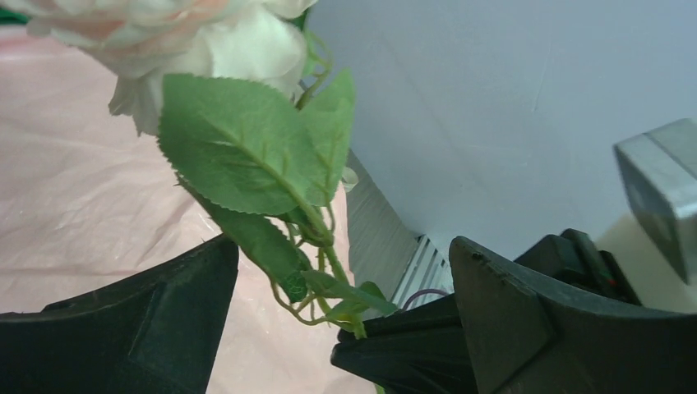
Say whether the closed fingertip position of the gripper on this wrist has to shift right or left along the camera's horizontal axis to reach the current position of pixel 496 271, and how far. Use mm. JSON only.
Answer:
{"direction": "right", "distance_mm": 45}

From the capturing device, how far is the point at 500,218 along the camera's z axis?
2.208ft

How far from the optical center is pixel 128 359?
0.247ft

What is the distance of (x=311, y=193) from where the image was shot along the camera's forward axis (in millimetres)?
110

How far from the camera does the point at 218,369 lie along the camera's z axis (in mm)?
368

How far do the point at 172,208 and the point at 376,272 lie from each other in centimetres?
34.4

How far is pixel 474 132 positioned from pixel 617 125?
20.4cm

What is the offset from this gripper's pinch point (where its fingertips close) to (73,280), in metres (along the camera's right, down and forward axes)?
(-0.241, 0.054, 0.162)

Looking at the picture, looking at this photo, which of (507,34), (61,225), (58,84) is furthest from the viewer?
(507,34)

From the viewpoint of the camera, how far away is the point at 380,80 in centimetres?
63.7

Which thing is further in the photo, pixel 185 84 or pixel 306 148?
pixel 306 148

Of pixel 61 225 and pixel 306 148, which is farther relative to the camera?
pixel 61 225

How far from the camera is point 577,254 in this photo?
14.9cm

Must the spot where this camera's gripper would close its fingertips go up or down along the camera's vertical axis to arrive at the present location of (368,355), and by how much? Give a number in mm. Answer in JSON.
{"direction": "down", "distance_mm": 58}

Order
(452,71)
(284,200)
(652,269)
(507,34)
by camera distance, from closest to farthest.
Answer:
(284,200) < (652,269) < (507,34) < (452,71)

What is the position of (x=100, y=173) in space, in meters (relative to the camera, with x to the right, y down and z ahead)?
(-0.254, -0.027, 0.361)

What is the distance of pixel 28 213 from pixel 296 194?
334 mm

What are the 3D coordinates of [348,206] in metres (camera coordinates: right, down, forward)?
(0.001, 0.012, 0.627)

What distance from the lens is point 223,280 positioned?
131 millimetres

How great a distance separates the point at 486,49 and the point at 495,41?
0.02m

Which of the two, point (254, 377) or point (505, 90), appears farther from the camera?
point (505, 90)

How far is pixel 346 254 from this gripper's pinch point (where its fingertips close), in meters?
0.42

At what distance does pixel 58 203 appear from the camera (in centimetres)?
32.6

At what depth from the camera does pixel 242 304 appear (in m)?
0.41

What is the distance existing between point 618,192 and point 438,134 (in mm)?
302

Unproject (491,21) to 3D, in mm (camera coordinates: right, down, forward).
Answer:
(216, -267, 529)

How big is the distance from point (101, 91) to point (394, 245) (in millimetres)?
509
